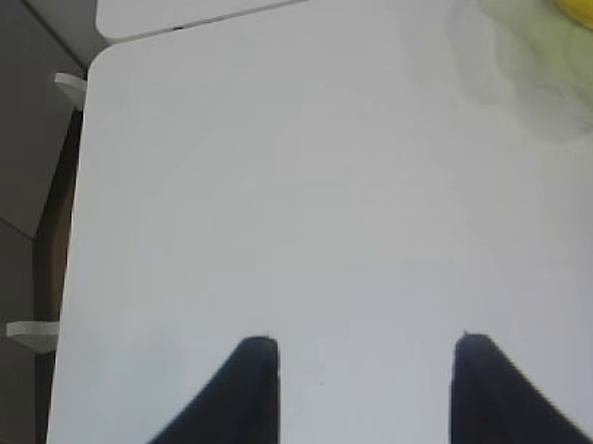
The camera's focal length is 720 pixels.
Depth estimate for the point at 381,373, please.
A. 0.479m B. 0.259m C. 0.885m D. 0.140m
A. 0.479m
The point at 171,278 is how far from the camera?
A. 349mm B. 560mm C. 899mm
B. 560mm
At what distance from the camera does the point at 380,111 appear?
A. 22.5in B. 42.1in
A. 22.5in
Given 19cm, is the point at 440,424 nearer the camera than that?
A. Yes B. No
B. No
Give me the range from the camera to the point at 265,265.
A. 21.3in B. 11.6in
A. 21.3in
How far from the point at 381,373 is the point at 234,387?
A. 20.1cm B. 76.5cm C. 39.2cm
C. 39.2cm
